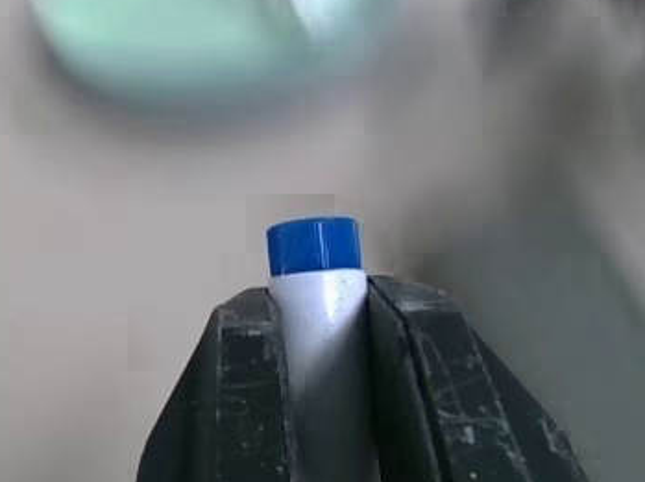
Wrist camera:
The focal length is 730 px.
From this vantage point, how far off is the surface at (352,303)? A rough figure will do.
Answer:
93 millimeters
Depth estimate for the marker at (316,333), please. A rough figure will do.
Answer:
90 millimeters
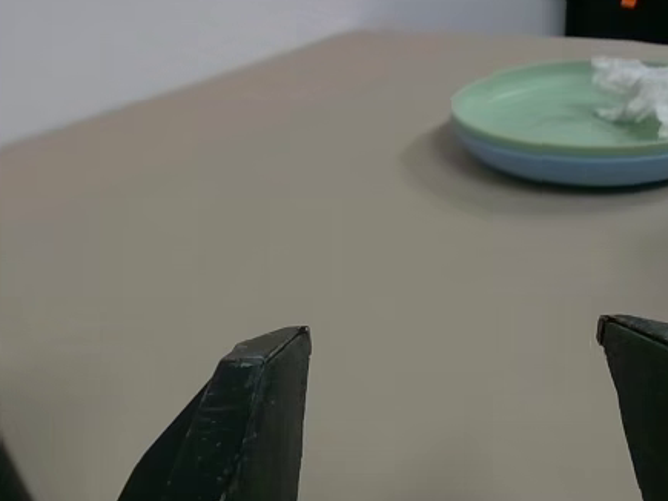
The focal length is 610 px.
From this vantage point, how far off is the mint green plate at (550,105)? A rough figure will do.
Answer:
435 millimeters
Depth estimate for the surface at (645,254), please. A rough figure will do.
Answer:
266 millimeters
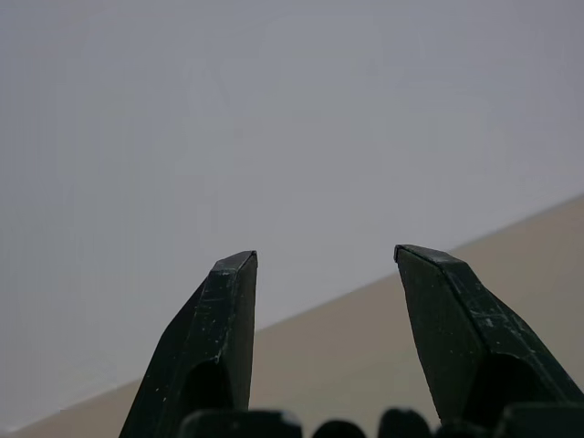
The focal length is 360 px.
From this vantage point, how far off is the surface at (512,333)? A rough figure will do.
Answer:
63 millimeters
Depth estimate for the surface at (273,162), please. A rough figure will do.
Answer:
583 millimeters
